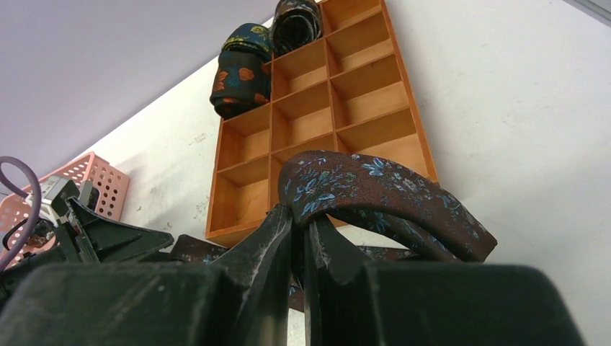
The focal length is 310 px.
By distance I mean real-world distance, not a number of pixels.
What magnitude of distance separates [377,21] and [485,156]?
224 mm

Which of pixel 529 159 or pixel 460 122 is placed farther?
pixel 460 122

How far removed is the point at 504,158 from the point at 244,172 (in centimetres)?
29.0

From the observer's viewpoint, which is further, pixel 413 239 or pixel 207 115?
pixel 207 115

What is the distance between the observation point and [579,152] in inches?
10.46

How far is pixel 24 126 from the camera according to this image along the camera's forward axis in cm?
67.9

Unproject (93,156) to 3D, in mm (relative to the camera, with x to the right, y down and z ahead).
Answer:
(-356, -27, 526)

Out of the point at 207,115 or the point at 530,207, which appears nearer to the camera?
the point at 530,207

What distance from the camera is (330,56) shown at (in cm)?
42.5

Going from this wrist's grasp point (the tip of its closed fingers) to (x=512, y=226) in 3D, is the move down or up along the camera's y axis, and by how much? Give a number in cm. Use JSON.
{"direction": "down", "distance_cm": 2.8}

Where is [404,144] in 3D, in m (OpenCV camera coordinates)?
(0.112, -0.031, 0.345)

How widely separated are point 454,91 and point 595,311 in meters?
0.234

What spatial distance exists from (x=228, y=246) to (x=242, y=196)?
71mm

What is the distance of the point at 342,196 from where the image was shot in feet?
0.384

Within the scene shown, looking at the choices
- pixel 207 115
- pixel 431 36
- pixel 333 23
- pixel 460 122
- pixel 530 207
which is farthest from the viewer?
pixel 207 115

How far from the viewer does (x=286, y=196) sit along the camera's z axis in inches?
5.36

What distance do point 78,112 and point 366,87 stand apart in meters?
0.643

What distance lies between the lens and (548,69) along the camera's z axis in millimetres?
311

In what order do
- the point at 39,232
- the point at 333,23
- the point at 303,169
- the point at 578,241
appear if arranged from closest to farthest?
1. the point at 303,169
2. the point at 578,241
3. the point at 333,23
4. the point at 39,232

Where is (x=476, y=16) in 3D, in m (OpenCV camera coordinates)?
(0.216, -0.195, 0.385)

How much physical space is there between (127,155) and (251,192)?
375 millimetres

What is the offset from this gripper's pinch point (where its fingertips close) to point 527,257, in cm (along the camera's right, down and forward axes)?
(18.4, 5.0, 10.0)

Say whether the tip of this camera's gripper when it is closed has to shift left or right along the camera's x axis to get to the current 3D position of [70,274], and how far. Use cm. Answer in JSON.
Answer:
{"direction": "left", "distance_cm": 2.2}

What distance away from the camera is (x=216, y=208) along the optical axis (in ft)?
1.262

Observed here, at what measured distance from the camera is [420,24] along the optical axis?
0.422m

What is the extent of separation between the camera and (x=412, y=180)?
0.133m

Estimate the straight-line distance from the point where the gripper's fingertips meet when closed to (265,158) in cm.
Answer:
23.9
